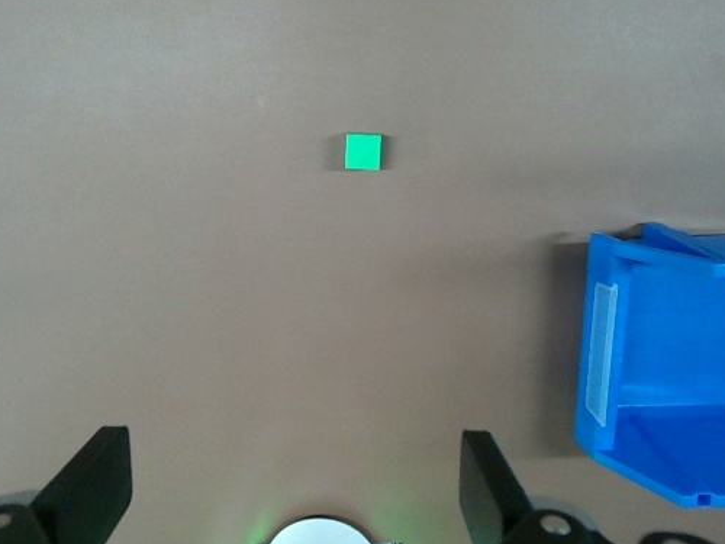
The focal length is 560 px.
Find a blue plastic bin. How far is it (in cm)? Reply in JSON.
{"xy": [683, 409], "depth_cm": 65.2}
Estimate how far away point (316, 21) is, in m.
0.571
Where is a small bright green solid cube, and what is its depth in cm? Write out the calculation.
Position in the image: (364, 145)
Endpoints: (363, 134), (363, 170)
Span in the image = 170 - 134 = 36 px
Real span: about 3.6 cm
Distance = focal length * real span / span in the image = 560 * 3.6 / 36 = 56.0 cm
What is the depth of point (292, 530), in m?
0.723
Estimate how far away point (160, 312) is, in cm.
66.6
